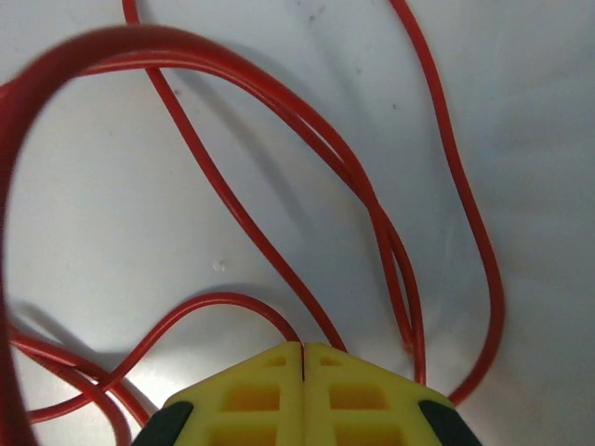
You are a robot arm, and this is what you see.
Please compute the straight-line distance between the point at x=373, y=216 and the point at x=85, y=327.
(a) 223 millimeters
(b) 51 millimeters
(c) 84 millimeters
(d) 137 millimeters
c
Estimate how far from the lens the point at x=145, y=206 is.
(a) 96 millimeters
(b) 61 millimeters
a
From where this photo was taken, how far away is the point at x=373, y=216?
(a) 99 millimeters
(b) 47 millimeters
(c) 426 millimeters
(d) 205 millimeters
a
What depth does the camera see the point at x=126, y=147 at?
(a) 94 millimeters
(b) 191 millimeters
a
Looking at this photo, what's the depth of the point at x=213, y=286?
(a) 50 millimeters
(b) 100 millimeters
b
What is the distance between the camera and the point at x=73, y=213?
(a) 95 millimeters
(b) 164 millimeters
a
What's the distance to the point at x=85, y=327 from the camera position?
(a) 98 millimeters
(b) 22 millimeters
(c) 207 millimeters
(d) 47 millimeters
a
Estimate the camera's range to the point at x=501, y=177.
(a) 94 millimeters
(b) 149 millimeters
a
